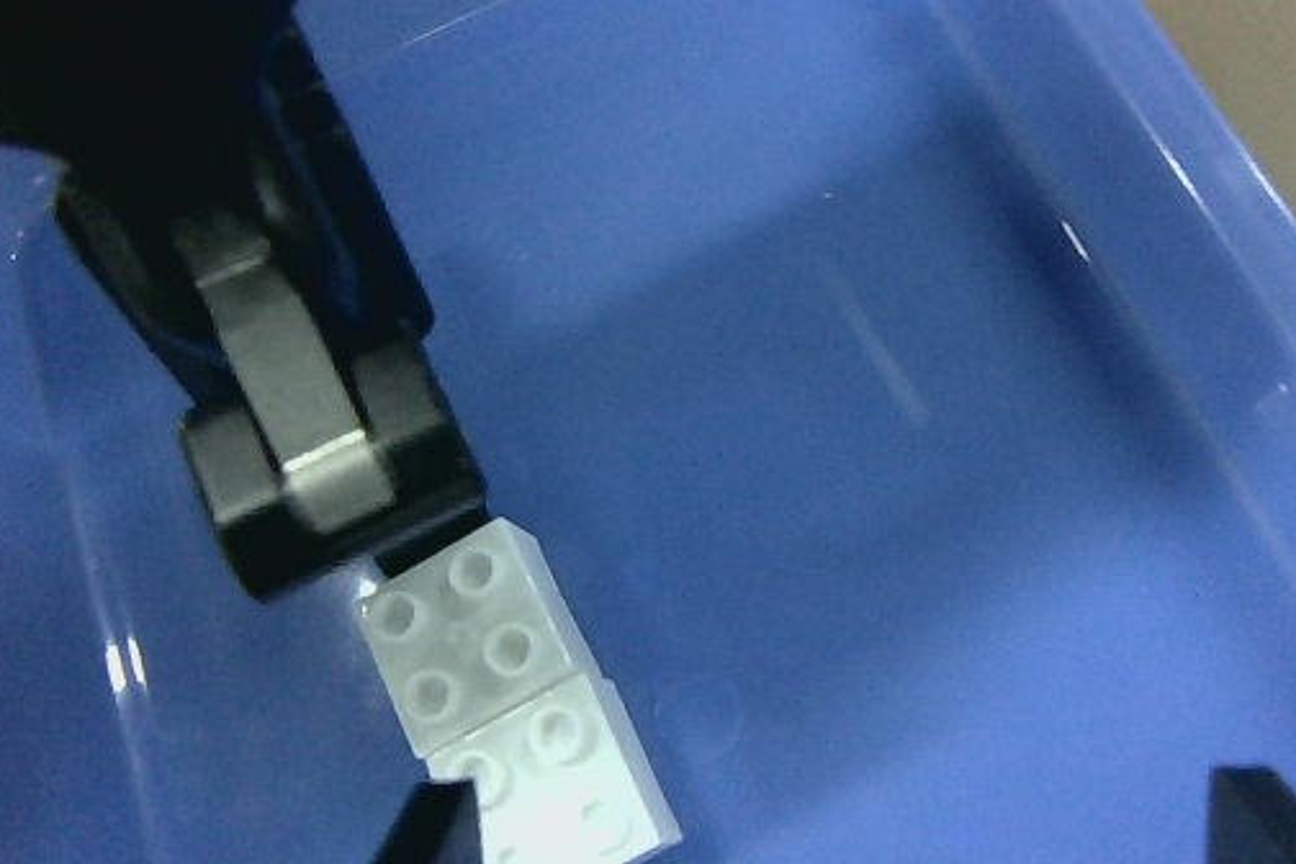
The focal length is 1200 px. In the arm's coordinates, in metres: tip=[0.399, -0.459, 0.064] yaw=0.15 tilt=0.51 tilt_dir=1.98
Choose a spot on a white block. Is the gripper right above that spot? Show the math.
White block: at (574, 808)
Where the gripper would land: (867, 814)
Gap right in the image ≈ -0.049 m
Gap up in the image ≈ 0.001 m
Image right, in the arm's axes = (cos(yaw), sin(yaw)) = (cos(0.15), sin(0.15)) = (0.989, 0.149)
Image up, in the arm's axes = (-sin(yaw), cos(yaw)) = (-0.149, 0.989)
Move = gap right · image right + gap up · image up = -0.049 · (0.989, 0.149) + 0.001 · (-0.149, 0.989) = (-0.049, -0.006) m
Goal = tip + move = (0.399, -0.459) + (-0.049, -0.006) = (0.350, -0.465) m
Distance to move = √((-0.049)² + (-0.006)²) = 0.049 m
Lined up (within 0.02 m)? 0.049 ≥ 0.02, so no
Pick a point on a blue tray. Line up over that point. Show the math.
Blue tray: at (968, 466)
Where the gripper would land: (867, 814)
Gap right in the image ≈ 0.024 m
Gap up in the image ≈ 0.064 m
Image right, in the arm's axes = (cos(yaw), sin(yaw)) = (cos(0.15), sin(0.15)) = (0.989, 0.149)
Image up, in the arm's axes = (-sin(yaw), cos(yaw)) = (-0.149, 0.989)
Move = gap right · image right + gap up · image up = 0.024 · (0.989, 0.149) + 0.064 · (-0.149, 0.989) = (0.014, 0.067) m
Goal = tip + move = (0.399, -0.459) + (0.014, 0.067) = (0.413, -0.392) m
Distance to move = √(0.014² + 0.067²) = 0.068 m
Lined up to begin with (within 0.02 m)? 0.068 ≥ 0.02, so no
